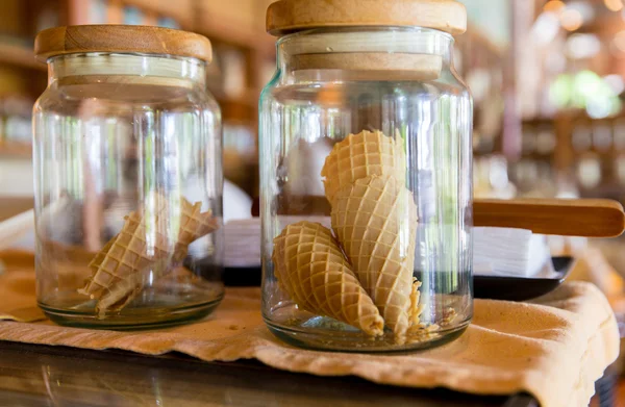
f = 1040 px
Input: Does the waffle cone at (381, 245) fit in 4.2 inches of space side to side?
[A] No
[B] Yes
Output: [B]
Input: Confirm or deny: the glass jar at (127, 178) is wider than 9 inches.
[A] Yes
[B] No
Output: [B]
Input: From the image, estimate how long the wooden lid at (120, 42) really is.
[A] 20.7 inches
[B] 12.5 inches
[C] 7.6 inches
[D] 4.6 inches
Output: [D]
Input: Which is the far one, the glass jar at (127, 178) or the waffle cone at (381, 245)?
[A] the glass jar
[B] the waffle cone
Output: [A]
